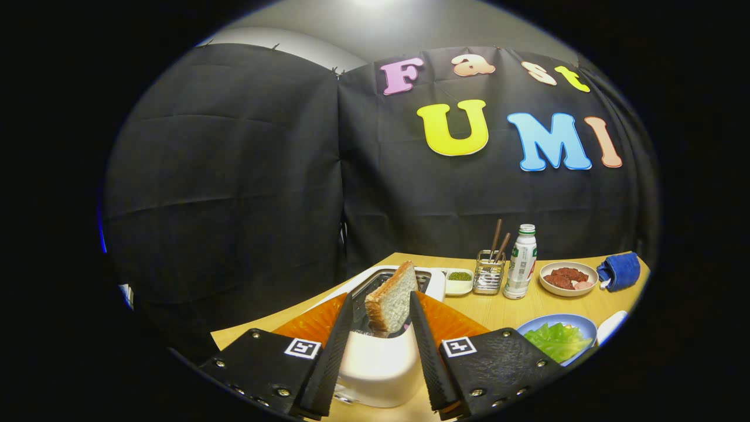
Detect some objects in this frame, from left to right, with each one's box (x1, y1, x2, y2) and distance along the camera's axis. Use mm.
yellow letter u: [417, 100, 489, 156]; 755 mm
metal wire utensil holder: [473, 250, 506, 294]; 409 mm
white bottle: [503, 224, 537, 300]; 332 mm

